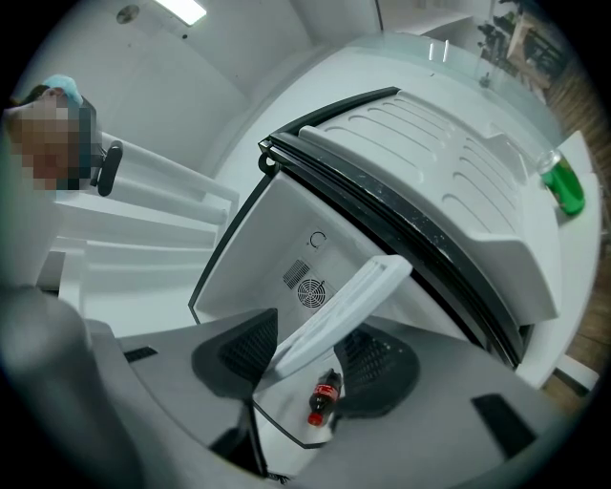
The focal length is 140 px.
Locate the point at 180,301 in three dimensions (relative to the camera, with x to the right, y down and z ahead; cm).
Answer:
(-69.3, 33.3, 61.3)

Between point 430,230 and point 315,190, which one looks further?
point 315,190

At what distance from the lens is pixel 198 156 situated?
125.1cm

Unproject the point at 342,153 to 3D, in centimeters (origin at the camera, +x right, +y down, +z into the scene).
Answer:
(3.9, -9.6, 14.0)

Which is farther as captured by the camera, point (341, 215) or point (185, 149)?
point (185, 149)

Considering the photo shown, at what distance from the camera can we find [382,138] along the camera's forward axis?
0.165 metres

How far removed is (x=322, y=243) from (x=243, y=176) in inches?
39.69

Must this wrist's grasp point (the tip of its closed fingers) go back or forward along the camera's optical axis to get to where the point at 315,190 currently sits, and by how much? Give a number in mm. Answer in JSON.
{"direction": "forward", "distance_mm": 85}

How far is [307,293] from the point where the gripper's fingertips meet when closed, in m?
0.298

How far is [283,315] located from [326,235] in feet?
0.932

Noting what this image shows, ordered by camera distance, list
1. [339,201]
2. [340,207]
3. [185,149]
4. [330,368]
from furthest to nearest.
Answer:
[185,149] → [330,368] → [340,207] → [339,201]

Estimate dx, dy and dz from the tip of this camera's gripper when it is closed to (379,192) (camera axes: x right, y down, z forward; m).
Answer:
(0.073, -0.097, 0.010)

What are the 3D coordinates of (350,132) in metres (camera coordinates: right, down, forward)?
(0.066, -0.160, 0.176)

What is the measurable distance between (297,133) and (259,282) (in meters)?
0.412

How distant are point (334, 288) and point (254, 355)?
0.322 m

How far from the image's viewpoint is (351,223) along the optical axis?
0.559 feet

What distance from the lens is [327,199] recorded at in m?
0.183

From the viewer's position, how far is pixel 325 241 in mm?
392

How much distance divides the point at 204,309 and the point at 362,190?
1.363 ft

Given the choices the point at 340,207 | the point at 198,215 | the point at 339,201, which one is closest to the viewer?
the point at 339,201

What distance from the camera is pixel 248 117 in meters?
1.199

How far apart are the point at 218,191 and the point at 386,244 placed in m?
1.120

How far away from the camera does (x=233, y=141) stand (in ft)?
4.025

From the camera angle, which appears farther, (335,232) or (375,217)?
(335,232)

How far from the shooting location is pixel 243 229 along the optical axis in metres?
0.248

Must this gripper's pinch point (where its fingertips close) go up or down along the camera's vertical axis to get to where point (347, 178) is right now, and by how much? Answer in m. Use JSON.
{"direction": "up", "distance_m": 0.113}

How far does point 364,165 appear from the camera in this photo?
0.130 metres
